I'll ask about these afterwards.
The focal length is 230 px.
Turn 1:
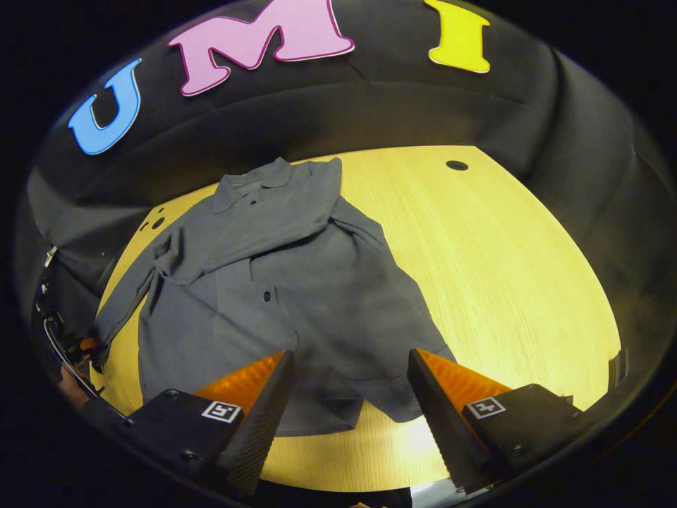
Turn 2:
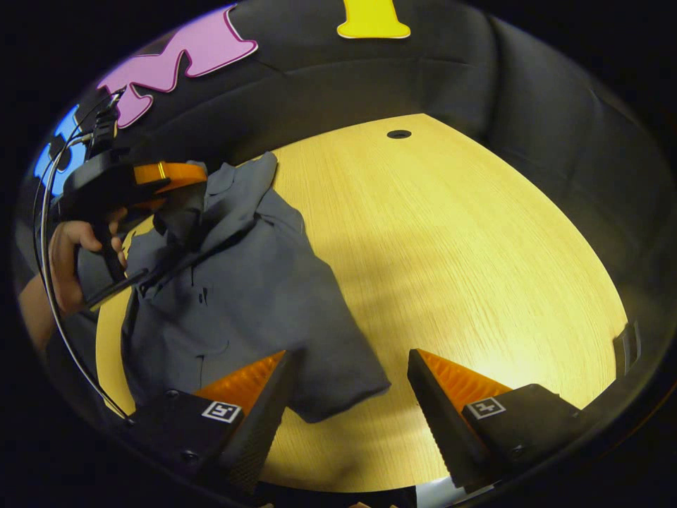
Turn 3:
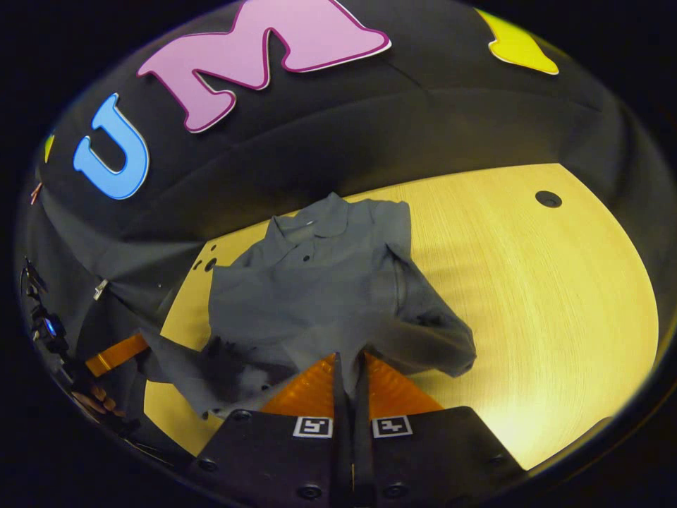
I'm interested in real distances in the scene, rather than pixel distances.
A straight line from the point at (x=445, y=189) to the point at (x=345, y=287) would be 0.291 meters long.
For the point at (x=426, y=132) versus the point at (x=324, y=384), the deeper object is the point at (x=426, y=132).
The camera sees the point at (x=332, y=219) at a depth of 0.463 meters.
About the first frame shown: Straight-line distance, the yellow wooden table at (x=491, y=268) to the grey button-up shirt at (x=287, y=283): 0.282 meters.
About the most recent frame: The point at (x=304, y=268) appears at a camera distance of 0.392 meters.
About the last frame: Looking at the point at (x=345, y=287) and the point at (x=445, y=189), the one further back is the point at (x=445, y=189).
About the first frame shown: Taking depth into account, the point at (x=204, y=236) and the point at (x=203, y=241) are 0.020 meters apart.
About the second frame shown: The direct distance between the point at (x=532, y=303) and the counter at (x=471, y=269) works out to 0.082 meters.
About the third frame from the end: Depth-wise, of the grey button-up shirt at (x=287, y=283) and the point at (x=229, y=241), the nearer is the grey button-up shirt at (x=287, y=283).
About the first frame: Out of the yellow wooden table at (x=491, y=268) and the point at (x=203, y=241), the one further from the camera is the point at (x=203, y=241).
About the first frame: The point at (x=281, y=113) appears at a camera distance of 0.395 meters.
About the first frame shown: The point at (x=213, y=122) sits 0.370 meters from the camera.
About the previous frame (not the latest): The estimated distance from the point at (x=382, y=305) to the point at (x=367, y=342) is 0.045 meters.
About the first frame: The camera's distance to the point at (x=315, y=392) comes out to 0.190 meters.
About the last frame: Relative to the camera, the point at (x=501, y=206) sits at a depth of 0.304 meters.
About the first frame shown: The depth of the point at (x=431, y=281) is 0.264 meters.
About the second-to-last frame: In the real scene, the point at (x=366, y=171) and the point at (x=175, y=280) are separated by 0.388 meters, point to point.
